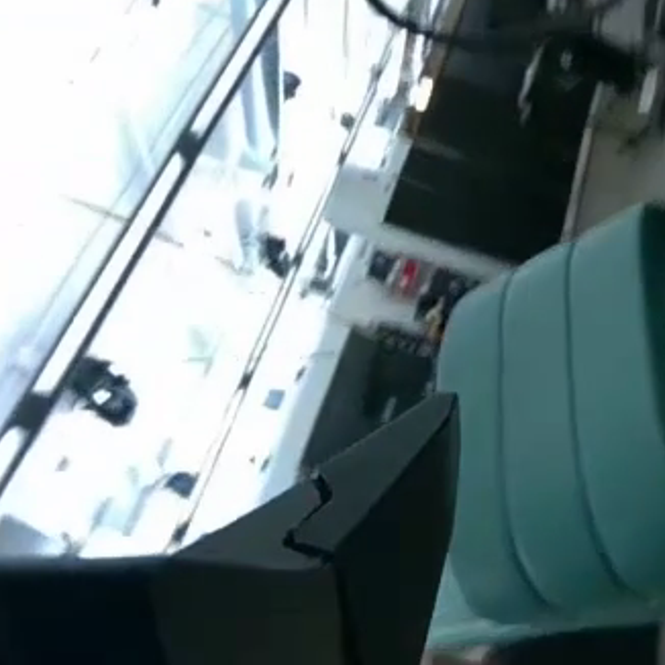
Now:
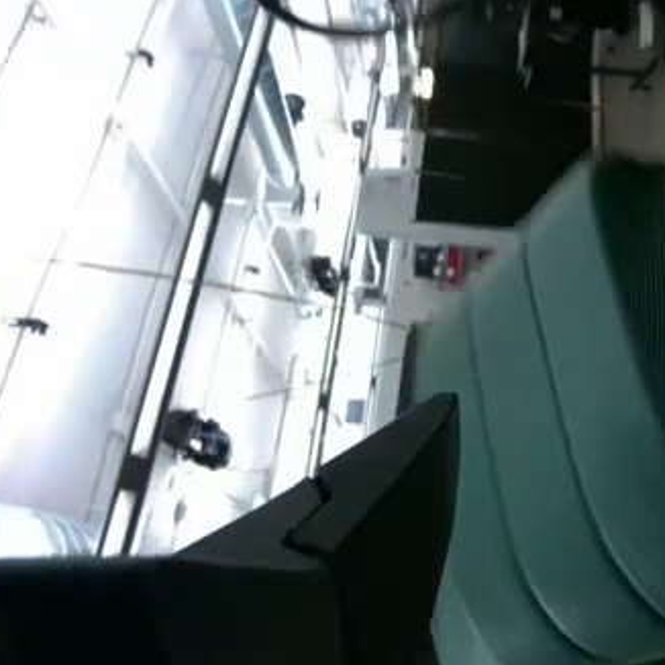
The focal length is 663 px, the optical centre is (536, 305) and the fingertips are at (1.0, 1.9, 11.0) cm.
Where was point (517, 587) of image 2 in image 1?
[504, 548]
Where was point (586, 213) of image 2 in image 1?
[630, 246]
